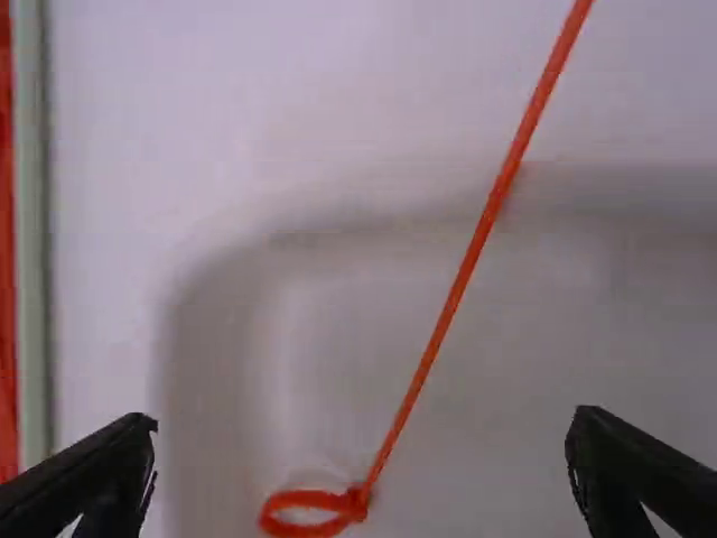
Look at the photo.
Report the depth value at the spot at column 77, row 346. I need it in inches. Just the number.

8.7

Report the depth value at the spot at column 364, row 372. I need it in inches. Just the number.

6.2

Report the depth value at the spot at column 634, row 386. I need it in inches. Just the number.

4.8

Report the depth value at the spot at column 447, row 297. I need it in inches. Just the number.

5.7

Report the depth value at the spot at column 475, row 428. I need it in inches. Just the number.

5.6

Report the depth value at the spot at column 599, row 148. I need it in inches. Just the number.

5.0

